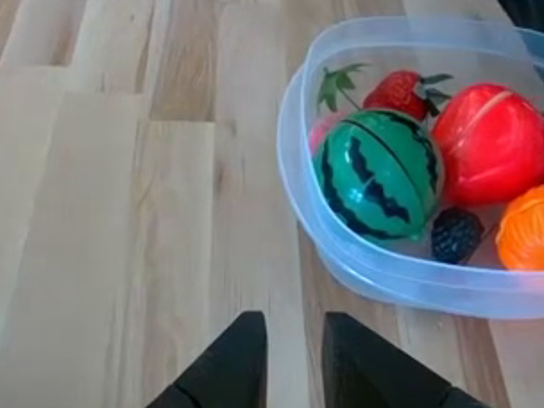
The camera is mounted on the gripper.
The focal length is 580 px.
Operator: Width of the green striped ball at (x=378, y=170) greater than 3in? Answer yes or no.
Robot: no
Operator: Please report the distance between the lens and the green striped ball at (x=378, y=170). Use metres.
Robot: 0.236m from the camera.
